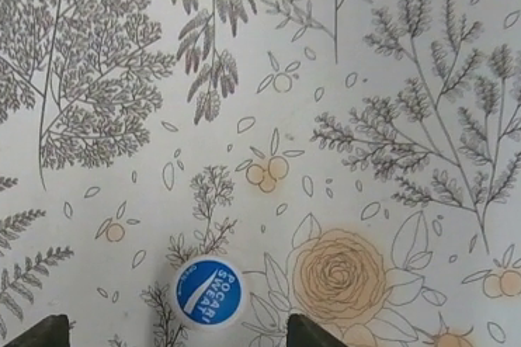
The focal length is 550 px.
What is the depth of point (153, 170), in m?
0.228
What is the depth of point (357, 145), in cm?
23.1
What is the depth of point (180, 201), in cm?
22.7
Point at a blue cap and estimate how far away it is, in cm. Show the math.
Pixel: (207, 290)
Edge pixels: (172, 292), (246, 292)
Size in the image = 246 - 172 = 74 px
Actual size ≈ 2.8 cm
Depth = focal length · actual size / size in the image = 550 · 2.8 / 74 = 20.8 cm
